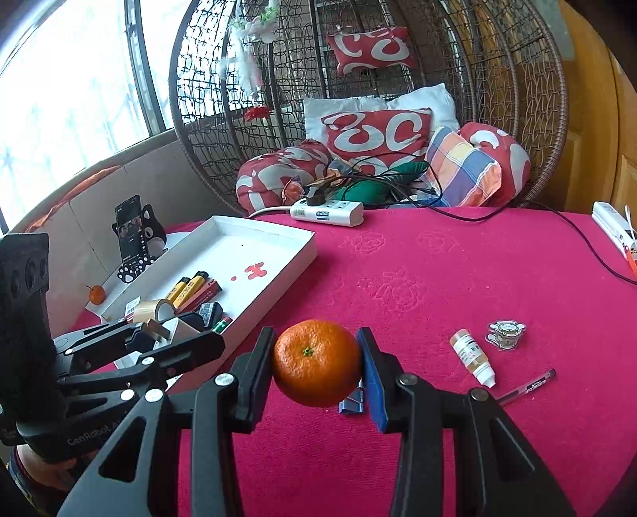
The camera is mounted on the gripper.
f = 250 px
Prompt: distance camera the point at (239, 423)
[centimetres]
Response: 6.4 centimetres

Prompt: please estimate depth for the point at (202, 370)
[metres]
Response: 0.214 metres

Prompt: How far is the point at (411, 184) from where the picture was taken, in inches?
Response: 23.4 inches

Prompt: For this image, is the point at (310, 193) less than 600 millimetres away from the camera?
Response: Yes

